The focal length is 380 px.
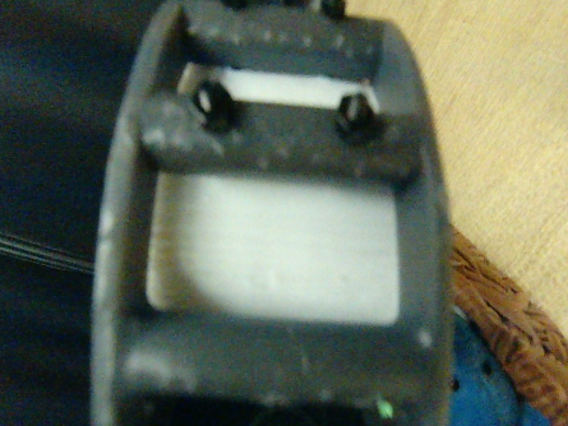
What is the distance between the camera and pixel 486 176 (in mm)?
207

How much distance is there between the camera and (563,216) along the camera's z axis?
0.167 m

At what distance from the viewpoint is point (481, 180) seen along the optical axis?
20.9 centimetres

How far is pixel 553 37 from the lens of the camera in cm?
18.7

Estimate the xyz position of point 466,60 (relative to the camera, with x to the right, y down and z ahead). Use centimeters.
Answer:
(10.9, -9.2, 23.5)

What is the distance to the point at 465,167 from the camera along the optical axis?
22.1 cm

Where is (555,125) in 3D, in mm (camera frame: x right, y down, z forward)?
(122, -39, 178)

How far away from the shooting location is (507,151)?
0.648 feet

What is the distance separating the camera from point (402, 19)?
0.306 meters

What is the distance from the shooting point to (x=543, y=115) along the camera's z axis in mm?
184

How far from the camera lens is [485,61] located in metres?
0.222

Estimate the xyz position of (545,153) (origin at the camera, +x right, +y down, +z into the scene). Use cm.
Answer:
(11.8, -2.7, 17.9)
